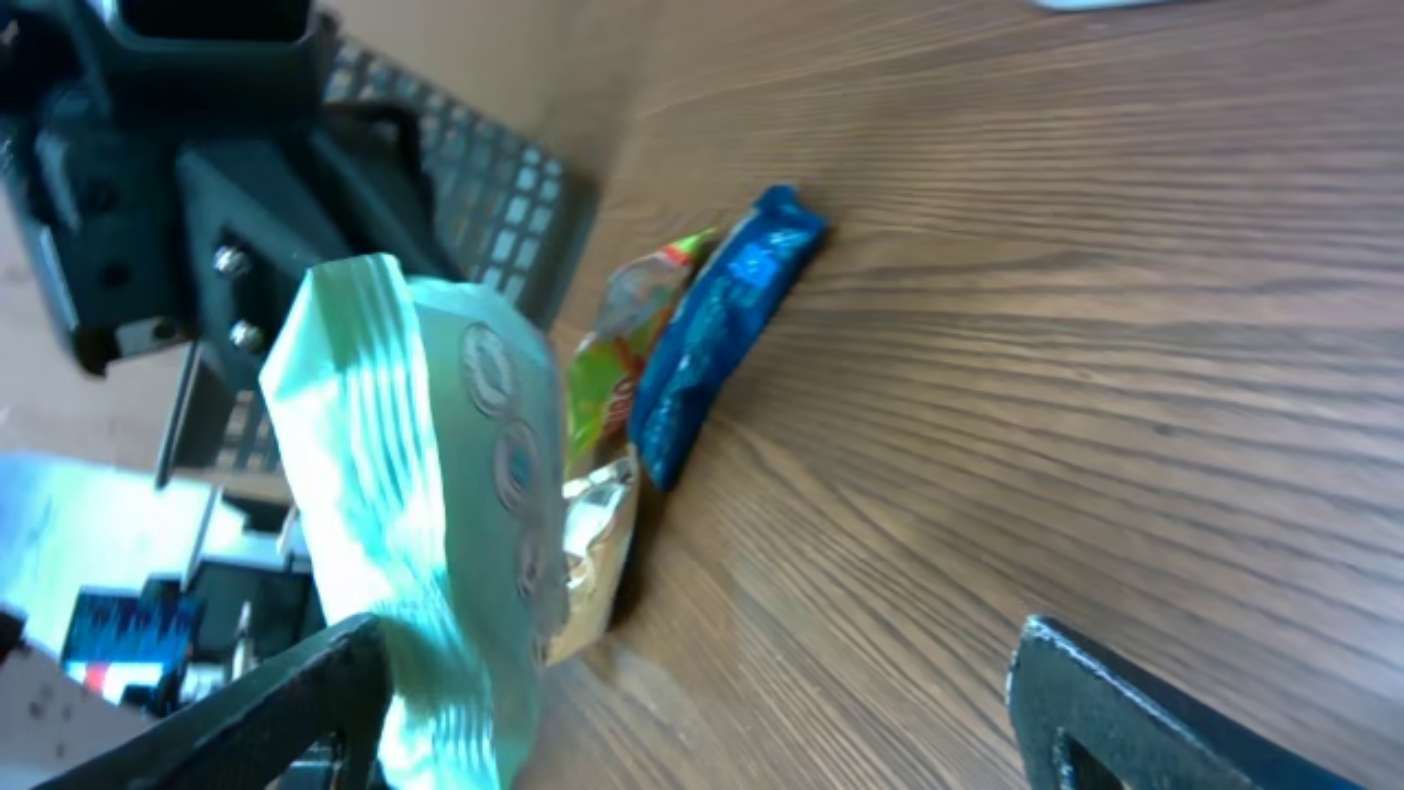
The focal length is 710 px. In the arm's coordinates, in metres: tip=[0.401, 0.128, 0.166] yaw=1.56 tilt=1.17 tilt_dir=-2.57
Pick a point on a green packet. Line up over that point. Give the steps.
Green packet: pixel (411, 387)
Where the gripper would land: (1214, 697)
Error right in the image ≈ -0.003 m
Error up in the image ≈ 0.028 m
Image right, in the arm's axes = (cos(yaw), sin(yaw)) = (cos(1.56), sin(1.56)) = (0.011, 1.000)
Image up, in the arm's axes = (-sin(yaw), cos(yaw)) = (-1.000, 0.011)
Move = error right * image right + error up * image up = -0.003 * (0.011, 1.000) + 0.028 * (-1.000, 0.011) = (-0.028, -0.003) m
New position = tip + move = (0.401, 0.128) + (-0.028, -0.003) = (0.373, 0.125) m
Length of the move = sqrt((-0.028)^2 + (-0.003)^2) = 0.028 m
Lined up before the move (within 0.02 m)? 0.028 >= 0.02, so no
